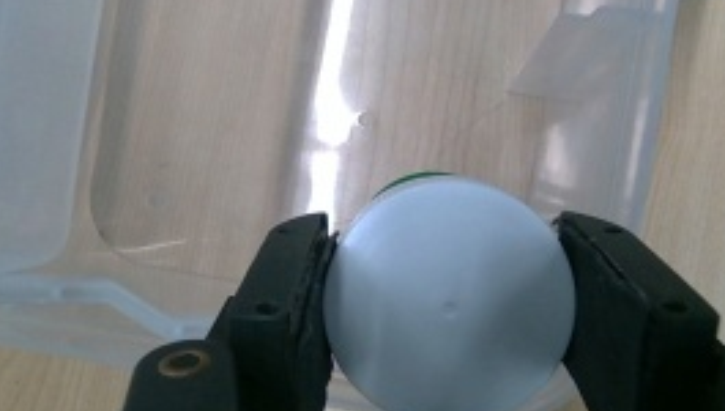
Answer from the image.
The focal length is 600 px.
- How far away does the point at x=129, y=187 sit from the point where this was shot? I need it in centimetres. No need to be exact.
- 24 cm
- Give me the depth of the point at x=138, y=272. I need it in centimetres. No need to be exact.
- 24 cm
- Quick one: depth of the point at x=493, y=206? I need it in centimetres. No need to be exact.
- 9 cm
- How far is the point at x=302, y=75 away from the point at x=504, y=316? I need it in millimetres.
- 169 mm
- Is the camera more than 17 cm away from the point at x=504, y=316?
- no
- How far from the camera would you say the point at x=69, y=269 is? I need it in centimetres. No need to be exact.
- 24 cm
